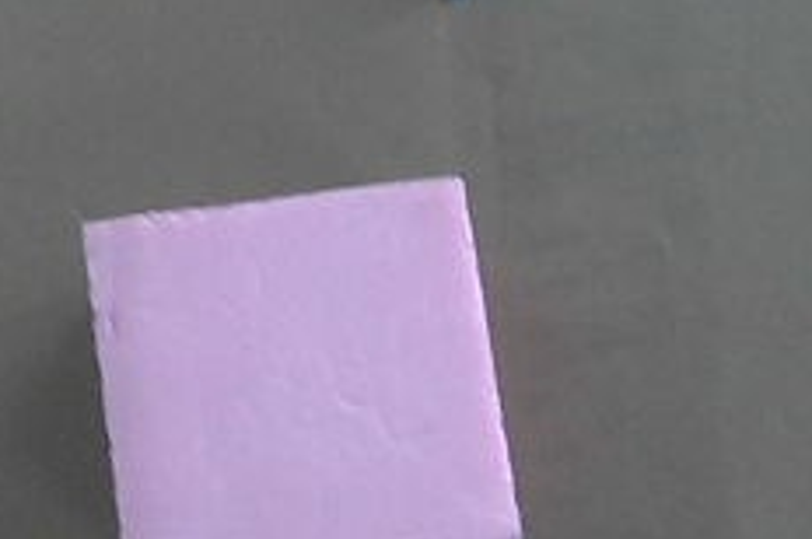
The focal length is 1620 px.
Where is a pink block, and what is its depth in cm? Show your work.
Position in the image: (306, 418)
Endpoints: (105, 416), (490, 366)
Size in pixels = √((490 − 105)² + (416 − 366)²) = 388 px
True size ≈ 6.6 cm
Depth = focal length × true size ÷ size in pixels = 1620 × 6.6 ÷ 388 = 27.6 cm
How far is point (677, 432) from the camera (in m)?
0.330
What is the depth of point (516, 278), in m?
0.336
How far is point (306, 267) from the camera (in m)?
0.279
